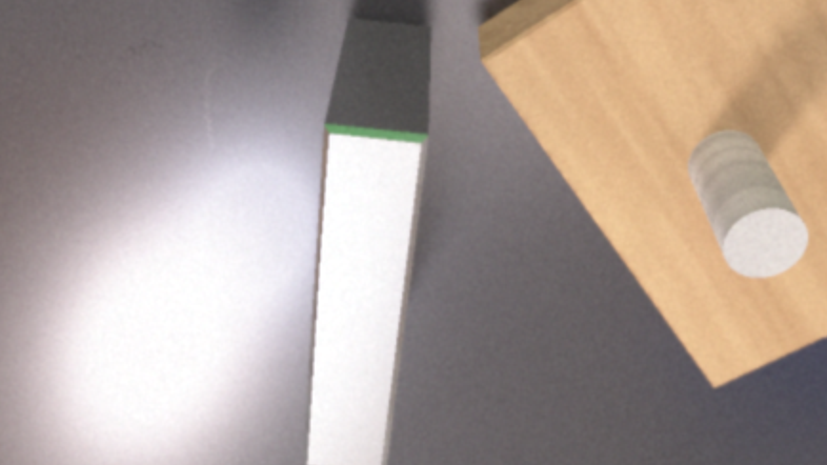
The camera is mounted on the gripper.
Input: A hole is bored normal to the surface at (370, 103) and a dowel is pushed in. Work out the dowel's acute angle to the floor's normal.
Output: 90°.
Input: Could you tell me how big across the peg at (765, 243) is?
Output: 10 mm.
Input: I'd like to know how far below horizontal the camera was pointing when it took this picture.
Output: 58°.
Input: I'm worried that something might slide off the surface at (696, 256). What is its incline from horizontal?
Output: 0°.
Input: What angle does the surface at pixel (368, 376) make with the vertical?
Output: 90°.
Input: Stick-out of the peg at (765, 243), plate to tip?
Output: 20 mm.
